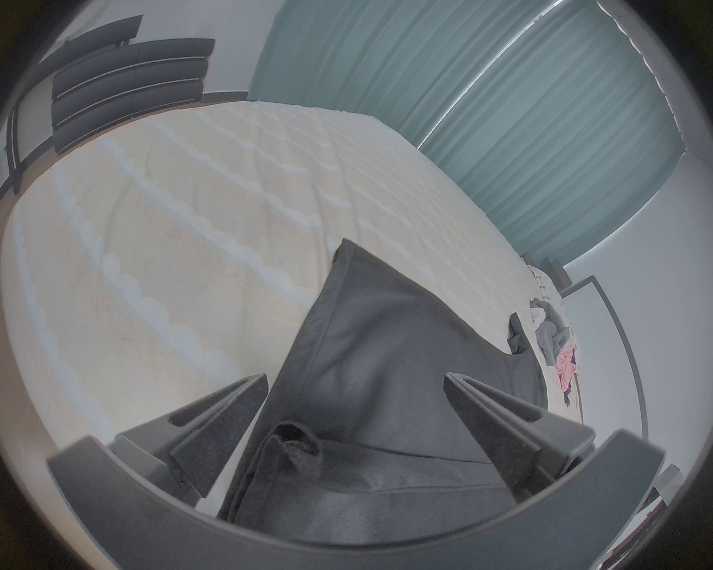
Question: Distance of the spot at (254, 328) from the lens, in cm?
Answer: about 12.2 centimetres

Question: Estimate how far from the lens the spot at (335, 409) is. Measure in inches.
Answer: about 4.6 inches

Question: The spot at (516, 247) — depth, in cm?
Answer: about 139.7 centimetres

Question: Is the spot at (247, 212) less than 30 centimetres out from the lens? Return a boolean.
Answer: true

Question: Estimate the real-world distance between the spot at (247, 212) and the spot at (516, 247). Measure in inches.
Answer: about 78.5 inches

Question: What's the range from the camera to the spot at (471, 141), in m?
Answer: about 1.015 metres

